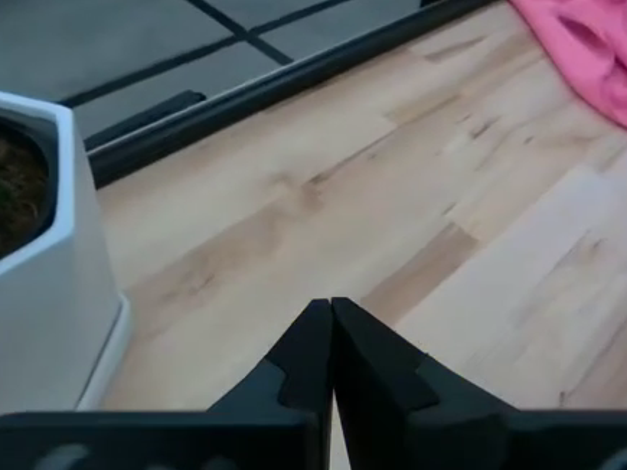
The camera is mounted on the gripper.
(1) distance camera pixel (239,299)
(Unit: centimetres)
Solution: 30 cm
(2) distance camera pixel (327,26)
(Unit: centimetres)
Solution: 230 cm
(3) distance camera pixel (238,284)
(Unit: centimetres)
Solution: 31 cm
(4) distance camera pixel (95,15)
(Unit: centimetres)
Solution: 221 cm
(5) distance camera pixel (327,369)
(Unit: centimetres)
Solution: 7 cm
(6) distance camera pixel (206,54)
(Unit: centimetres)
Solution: 206 cm
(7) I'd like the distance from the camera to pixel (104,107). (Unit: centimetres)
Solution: 177 cm
